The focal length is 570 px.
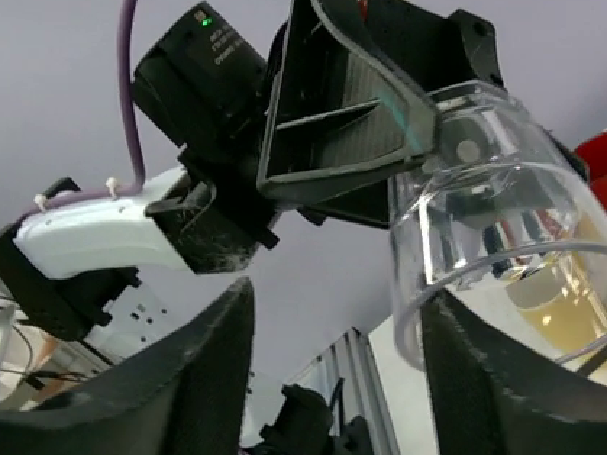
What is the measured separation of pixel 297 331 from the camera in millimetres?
928

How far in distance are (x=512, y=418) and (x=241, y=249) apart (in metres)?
0.284

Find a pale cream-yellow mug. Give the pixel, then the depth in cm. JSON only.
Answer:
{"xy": [564, 297], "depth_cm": 15.1}

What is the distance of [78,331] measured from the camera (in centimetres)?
51.4

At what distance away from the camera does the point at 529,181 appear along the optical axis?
133 millimetres

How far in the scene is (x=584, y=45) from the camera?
2.577ft

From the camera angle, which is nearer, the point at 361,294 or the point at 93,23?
the point at 93,23

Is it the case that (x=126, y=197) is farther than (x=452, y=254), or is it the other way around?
(x=126, y=197)

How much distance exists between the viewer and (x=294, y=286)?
2.953 feet

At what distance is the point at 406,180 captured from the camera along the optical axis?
155mm

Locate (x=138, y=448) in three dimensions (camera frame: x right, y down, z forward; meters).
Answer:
(-0.019, 0.026, 0.068)

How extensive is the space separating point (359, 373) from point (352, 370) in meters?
0.028

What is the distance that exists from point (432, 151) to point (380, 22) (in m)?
0.117

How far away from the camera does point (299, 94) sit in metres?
0.211

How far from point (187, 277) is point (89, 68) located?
326 mm

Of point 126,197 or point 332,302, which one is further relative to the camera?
point 332,302

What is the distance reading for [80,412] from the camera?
69mm

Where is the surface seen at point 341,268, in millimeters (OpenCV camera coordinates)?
(60, 64, 892)
